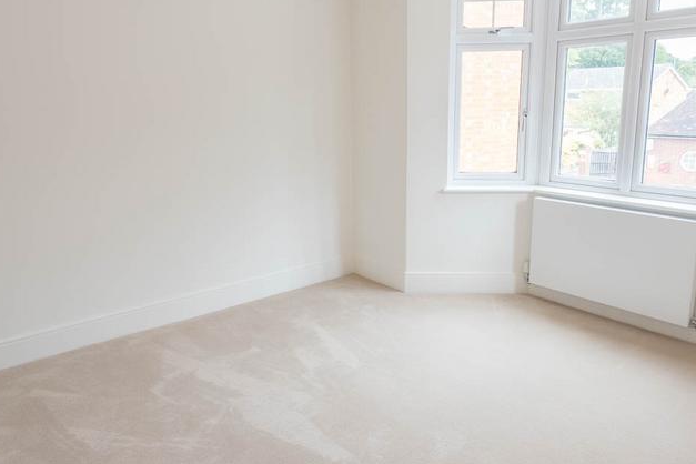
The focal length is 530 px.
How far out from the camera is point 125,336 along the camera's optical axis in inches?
133

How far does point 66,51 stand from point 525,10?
9.72 feet

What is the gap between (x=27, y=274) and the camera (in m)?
3.01

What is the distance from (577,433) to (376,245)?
86.7 inches

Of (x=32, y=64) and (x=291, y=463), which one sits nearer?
(x=291, y=463)

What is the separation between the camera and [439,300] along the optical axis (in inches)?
154

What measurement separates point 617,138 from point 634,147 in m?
0.12

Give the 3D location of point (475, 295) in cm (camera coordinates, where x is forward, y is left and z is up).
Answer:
(398, -95, -47)

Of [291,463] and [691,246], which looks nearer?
[291,463]

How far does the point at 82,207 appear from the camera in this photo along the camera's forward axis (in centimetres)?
313

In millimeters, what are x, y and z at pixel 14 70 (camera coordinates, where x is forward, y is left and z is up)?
(2782, 1733, 845)

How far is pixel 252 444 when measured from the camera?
2.32m

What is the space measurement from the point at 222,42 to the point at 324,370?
2.18 metres

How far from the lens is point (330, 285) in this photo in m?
4.28

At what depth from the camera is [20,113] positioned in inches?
112

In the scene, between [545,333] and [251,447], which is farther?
[545,333]

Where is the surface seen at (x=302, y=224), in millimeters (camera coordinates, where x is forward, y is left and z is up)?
(4178, 353, 63)

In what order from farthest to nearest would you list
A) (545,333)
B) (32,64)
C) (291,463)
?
(545,333)
(32,64)
(291,463)

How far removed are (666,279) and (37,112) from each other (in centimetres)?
370

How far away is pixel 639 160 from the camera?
3437mm

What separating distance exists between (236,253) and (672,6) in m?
3.23

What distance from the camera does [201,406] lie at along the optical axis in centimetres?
260

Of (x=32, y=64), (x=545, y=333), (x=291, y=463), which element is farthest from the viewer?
(x=545, y=333)
